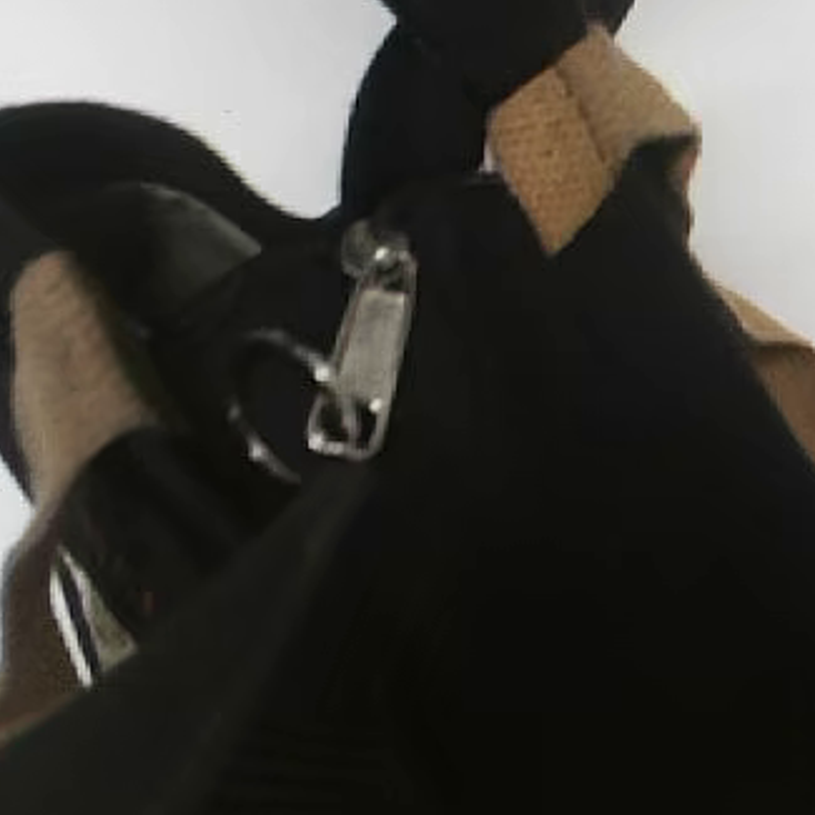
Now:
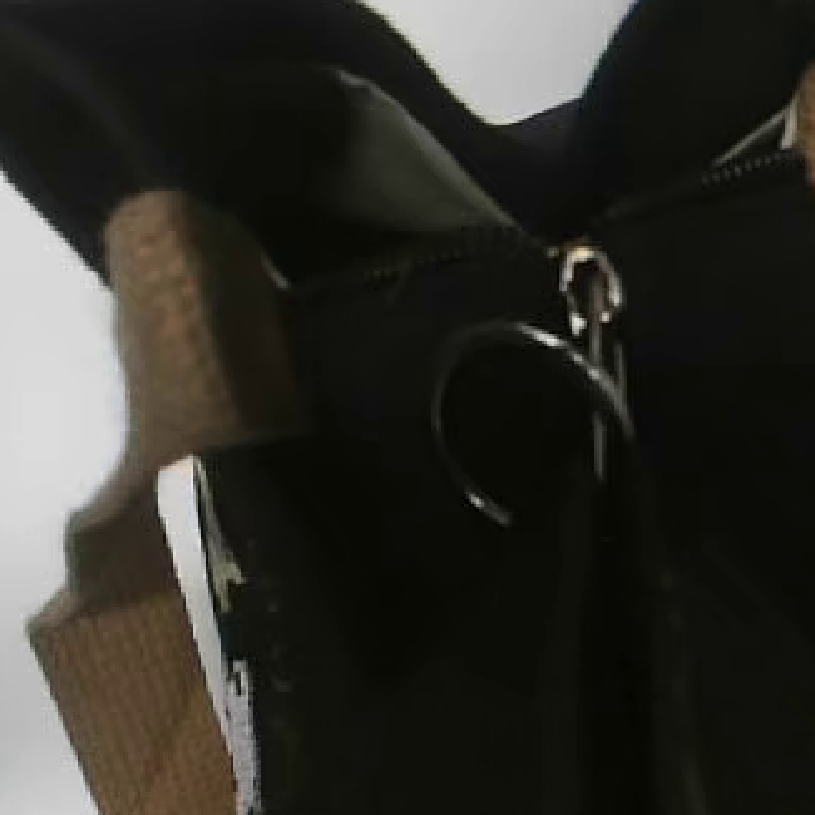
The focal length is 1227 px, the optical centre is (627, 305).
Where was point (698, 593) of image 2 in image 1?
on the gripper
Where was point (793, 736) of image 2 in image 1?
on the gripper
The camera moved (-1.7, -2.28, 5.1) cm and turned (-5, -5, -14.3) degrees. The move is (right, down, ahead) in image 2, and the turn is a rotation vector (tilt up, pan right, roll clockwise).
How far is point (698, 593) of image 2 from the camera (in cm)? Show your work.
Same point in image 1: it moves with the camera, so can't triangulate
Estimated depth ≈ 9.2 cm
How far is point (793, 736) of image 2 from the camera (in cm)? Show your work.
Same point in image 1: it moves with the camera, so can't triangulate
Estimated depth ≈ 7.4 cm
